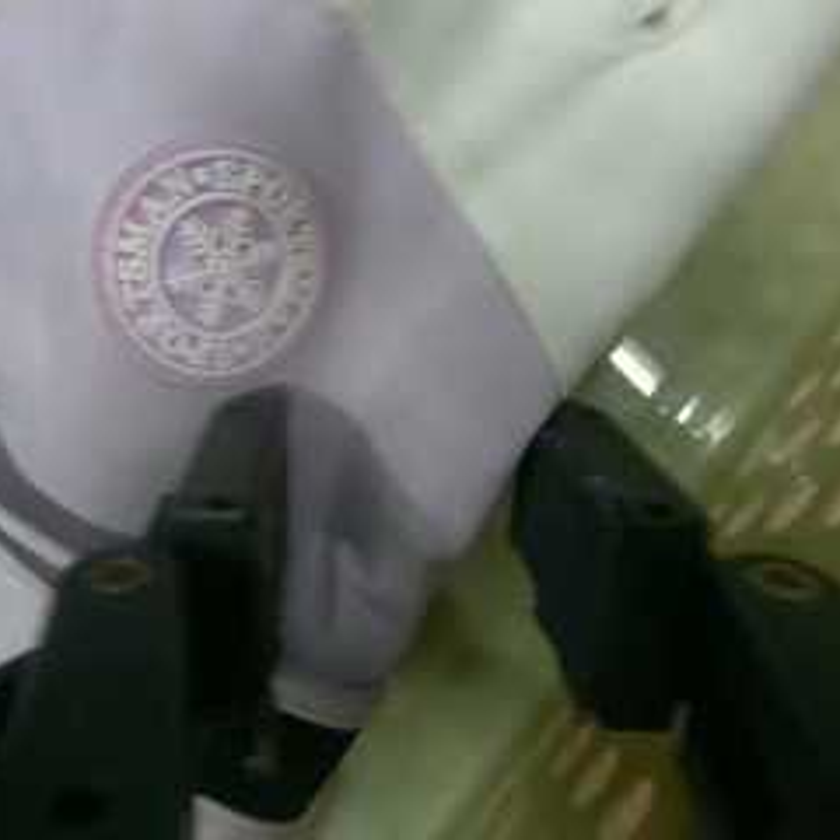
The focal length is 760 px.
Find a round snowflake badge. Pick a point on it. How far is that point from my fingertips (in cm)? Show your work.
Where the fingertips would meet: pixel (387, 463), depth ≈ 11.2 cm
Round snowflake badge: pixel (211, 264), depth ≈ 9.0 cm
Forward = object depth − fingertip depth = 9.0 − 11.2 = -2.2 cm
Right of the fingertips ≈ -2.3 cm
Down from the fingertips ≈ -2.5 cm
Straight-line distance = √(forward² + right² + down²) = √((-2.2)² + (-2.3)² + (-2.5)²) = 4.0 cm
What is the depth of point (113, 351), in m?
0.091
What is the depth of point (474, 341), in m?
0.095
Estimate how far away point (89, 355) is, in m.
0.091
